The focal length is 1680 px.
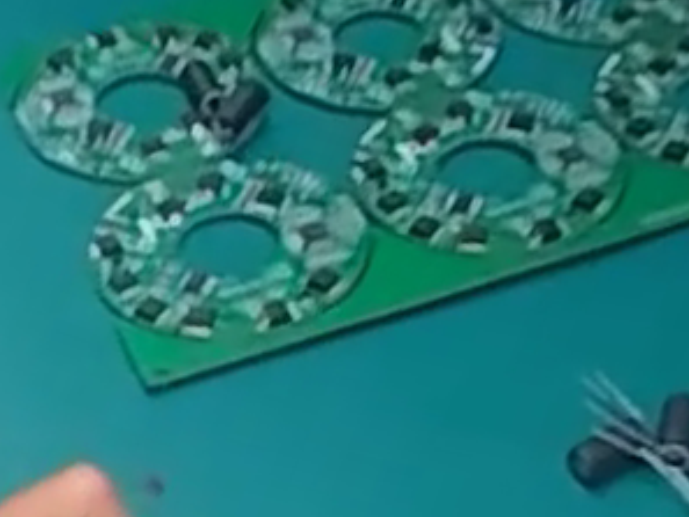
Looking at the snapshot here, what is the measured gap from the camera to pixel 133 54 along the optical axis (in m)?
0.483

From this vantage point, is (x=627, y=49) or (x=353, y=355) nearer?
(x=353, y=355)

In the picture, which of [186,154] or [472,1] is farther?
[472,1]

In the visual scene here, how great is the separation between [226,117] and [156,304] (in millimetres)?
73

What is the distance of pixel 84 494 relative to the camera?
29.2 centimetres

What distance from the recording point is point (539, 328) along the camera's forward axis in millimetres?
394

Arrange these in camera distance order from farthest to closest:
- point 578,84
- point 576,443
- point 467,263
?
1. point 578,84
2. point 467,263
3. point 576,443

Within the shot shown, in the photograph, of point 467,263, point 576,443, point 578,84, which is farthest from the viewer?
point 578,84

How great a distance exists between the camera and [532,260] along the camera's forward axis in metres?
0.413

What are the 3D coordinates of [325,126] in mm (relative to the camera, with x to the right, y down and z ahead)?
(-5, -36, 462)

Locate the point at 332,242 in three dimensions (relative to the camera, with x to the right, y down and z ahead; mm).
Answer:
(-3, -4, 418)

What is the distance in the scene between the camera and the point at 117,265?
1.358ft

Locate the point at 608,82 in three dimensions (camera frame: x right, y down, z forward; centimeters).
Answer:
(7.3, -4.8, 46.8)

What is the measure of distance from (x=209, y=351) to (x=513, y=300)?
74 millimetres

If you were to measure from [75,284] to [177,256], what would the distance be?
2.6 centimetres

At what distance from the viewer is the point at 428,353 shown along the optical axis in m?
0.386

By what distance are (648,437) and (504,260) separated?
6.7cm

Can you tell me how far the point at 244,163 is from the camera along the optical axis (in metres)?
0.443

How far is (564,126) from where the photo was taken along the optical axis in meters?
0.450

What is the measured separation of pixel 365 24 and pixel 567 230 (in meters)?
0.113

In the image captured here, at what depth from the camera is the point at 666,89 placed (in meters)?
0.464

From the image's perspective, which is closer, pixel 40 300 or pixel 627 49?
pixel 40 300

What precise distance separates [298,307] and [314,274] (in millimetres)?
13
